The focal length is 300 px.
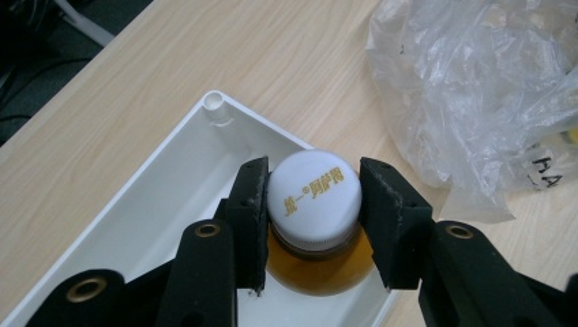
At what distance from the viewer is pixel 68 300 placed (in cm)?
5.3

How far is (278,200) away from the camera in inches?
3.61

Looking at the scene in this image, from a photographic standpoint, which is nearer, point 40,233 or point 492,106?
point 492,106

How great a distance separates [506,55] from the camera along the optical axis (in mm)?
224

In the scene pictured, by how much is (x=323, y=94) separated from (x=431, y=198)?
0.504 feet

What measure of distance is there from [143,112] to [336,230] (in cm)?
33.2

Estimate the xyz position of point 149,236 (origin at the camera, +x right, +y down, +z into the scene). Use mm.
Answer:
(-130, 68, 274)

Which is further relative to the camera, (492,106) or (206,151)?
(206,151)

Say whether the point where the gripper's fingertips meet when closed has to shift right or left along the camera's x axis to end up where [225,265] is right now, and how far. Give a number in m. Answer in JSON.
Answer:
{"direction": "left", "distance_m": 0.022}

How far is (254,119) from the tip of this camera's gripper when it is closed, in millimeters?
137

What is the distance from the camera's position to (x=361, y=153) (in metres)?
0.299

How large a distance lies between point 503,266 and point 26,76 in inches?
74.17

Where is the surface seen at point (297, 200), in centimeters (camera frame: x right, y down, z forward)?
(0.3, 1.1, 9.1)

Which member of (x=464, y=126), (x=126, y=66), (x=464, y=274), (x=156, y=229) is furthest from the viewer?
(x=126, y=66)

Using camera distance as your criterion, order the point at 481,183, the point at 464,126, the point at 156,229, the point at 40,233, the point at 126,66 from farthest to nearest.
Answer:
the point at 126,66 > the point at 40,233 > the point at 156,229 > the point at 464,126 > the point at 481,183

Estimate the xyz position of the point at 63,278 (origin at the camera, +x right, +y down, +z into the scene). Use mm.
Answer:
(-167, 85, 218)

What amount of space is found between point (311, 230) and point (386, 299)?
0.574 ft

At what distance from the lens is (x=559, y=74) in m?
0.221

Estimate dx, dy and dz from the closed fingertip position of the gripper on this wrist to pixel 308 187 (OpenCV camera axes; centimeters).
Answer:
(-0.3, 0.0, -2.1)

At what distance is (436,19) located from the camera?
0.806 ft

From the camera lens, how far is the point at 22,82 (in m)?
1.369

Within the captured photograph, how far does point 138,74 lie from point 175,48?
0.057 metres

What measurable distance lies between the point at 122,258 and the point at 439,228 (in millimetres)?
269

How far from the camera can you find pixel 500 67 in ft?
0.742

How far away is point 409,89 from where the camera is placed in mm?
262

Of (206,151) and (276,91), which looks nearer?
(206,151)

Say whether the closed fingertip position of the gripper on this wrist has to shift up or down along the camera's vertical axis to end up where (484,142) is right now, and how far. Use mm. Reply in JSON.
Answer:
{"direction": "up", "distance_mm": 24}
